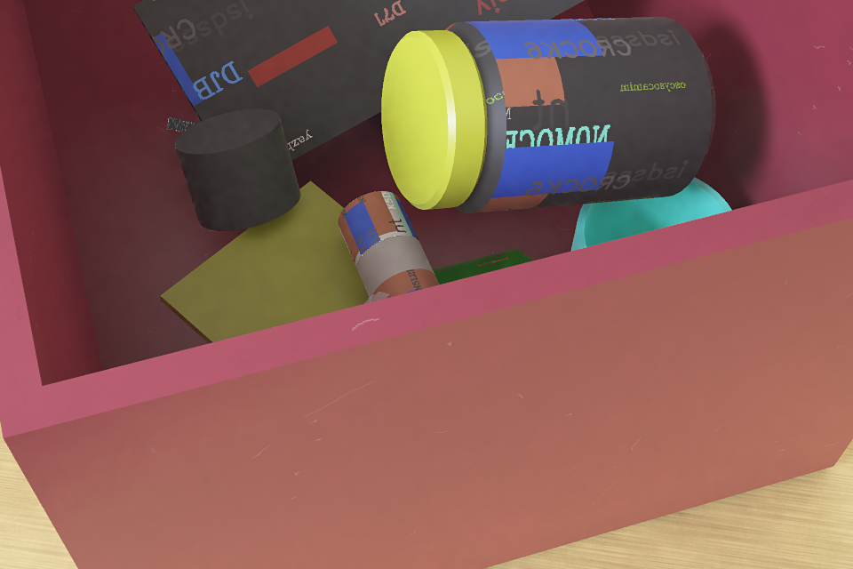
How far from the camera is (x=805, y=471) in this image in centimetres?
59.2

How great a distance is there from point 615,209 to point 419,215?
0.103 m

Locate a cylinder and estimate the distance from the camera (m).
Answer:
(238, 169), 0.533 m

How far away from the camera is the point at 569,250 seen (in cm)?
64.6

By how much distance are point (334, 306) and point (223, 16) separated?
148 millimetres

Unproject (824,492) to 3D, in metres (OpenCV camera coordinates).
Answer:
(0.168, 0.088, 0.595)

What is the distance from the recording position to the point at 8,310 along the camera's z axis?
0.376 m

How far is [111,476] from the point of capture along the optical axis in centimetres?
39.6

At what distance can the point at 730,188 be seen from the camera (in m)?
0.602

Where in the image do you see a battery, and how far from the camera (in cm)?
[385, 245], 52.3 cm

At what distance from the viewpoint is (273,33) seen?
60.3 cm

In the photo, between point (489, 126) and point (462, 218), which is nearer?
point (489, 126)

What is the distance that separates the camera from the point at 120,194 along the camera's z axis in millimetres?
656

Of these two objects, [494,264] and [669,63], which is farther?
[494,264]

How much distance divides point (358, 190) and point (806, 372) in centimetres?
24.7

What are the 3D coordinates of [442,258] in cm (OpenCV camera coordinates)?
(0.8, -1.2, 64.2)

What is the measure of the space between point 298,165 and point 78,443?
31.2 cm

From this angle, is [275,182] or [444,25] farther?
[444,25]

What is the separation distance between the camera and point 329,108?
0.613 metres
